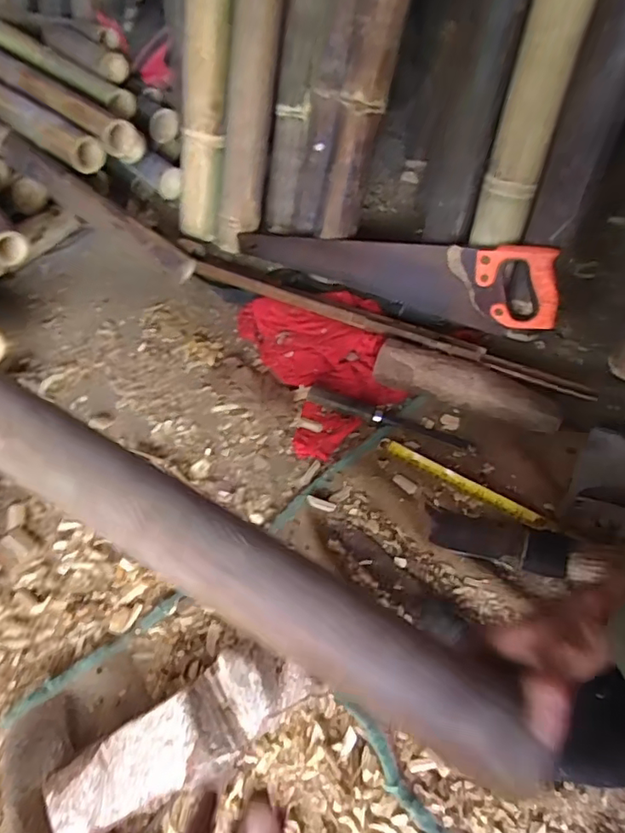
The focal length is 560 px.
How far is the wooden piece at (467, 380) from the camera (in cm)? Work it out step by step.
Endpoints: (376, 358), (562, 417)
True size ≈ 26.7 cm
Size in pixels = √((562 - 376)² + (417 - 358)²) = 195 px
Distance = focal length × true size / size in pixels = 560 × 26.7 / 195 = 76.7 cm
